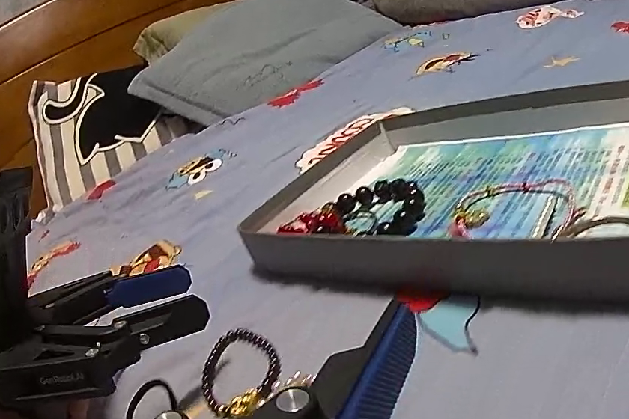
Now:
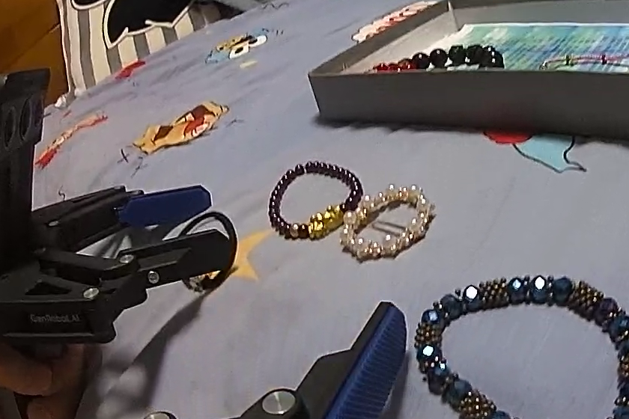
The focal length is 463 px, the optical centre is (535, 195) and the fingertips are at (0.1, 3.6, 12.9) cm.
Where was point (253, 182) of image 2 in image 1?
[193, 346]
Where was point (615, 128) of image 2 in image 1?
[520, 289]
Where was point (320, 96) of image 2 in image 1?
[252, 249]
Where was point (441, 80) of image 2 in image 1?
[351, 246]
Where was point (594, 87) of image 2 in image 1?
[487, 256]
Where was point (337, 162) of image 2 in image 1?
[261, 332]
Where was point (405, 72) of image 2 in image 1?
[319, 233]
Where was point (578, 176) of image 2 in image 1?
[470, 362]
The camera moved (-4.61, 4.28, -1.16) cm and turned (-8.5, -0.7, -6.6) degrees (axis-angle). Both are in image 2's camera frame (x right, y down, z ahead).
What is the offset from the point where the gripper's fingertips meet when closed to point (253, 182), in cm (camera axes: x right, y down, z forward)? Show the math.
Same point in image 1: (193, 346)
Lens distortion: too large to triangulate
Estimated depth ≈ 23.7 cm
Right of the camera ≈ -16.7 cm
Down from the camera ≈ -0.7 cm
From the fingertips = (right, down, depth) - fingertips = (-16.7, -0.7, 23.7) - (0.1, 3.6, 12.9) = (-16.8, -4.3, 10.8) cm
Between the fingers? no
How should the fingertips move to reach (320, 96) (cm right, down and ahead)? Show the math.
Same point in image 1: (252, 249)
Lens distortion: too large to triangulate
Estimated depth ≈ 28.8 cm
Right of the camera ≈ -14.7 cm
Down from the camera ≈ -6.8 cm
From the fingertips = (right, down, depth) - fingertips = (-14.7, -6.8, 28.8) - (0.1, 3.6, 12.9) = (-14.8, -10.4, 15.9) cm
Between the fingers? no
